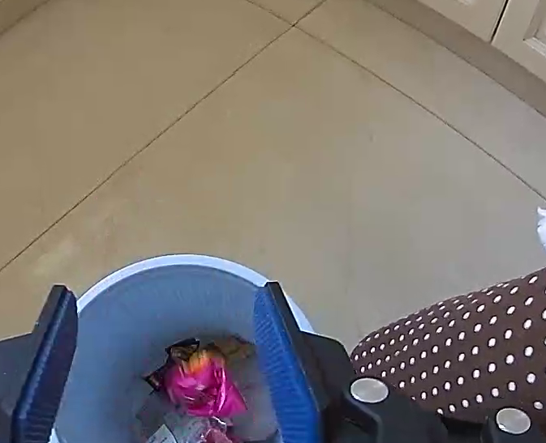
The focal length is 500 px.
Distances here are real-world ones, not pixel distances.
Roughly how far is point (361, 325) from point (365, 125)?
334 mm

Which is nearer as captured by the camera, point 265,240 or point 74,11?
point 265,240

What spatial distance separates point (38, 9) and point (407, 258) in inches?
35.14

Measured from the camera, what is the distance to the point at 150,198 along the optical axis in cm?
74.7

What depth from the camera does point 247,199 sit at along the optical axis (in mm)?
755

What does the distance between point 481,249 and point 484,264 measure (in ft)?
0.077

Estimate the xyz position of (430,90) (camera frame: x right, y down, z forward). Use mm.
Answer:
(293, -227, 858)

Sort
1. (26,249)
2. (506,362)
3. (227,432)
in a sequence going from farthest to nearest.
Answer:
(26,249) > (227,432) > (506,362)

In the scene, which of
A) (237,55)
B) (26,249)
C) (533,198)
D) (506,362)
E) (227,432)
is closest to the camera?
(506,362)

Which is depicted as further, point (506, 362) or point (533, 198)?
point (533, 198)

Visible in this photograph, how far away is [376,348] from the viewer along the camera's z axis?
1.086ft

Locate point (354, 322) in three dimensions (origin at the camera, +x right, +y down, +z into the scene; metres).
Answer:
(0.115, 0.140, 0.680)

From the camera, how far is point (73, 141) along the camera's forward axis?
78.7 cm

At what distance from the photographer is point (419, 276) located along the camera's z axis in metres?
0.712

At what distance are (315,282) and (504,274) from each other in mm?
301

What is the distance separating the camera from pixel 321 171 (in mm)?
781

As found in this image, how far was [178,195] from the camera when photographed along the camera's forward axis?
753 millimetres

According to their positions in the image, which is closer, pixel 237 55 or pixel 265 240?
pixel 265 240

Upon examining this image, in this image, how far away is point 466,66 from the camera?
2.918 feet

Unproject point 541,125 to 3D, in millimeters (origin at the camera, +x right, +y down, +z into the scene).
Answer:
(516, -162, 836)

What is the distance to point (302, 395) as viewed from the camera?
0.084 m

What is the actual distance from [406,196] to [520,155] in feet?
0.815

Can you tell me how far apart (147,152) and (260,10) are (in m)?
0.391
